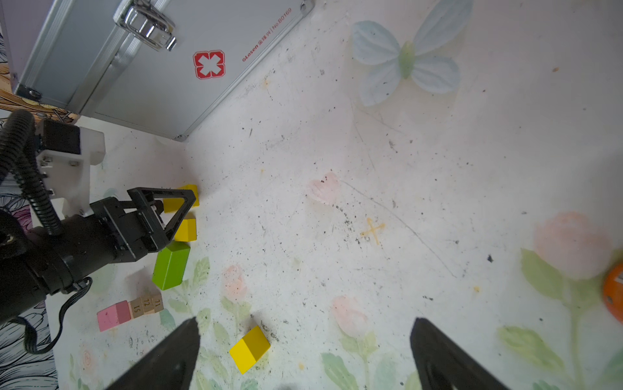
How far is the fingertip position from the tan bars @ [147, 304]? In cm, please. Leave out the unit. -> 36.8
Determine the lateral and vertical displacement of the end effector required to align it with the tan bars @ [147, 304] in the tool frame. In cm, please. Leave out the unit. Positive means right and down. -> (-24.9, 19.6)
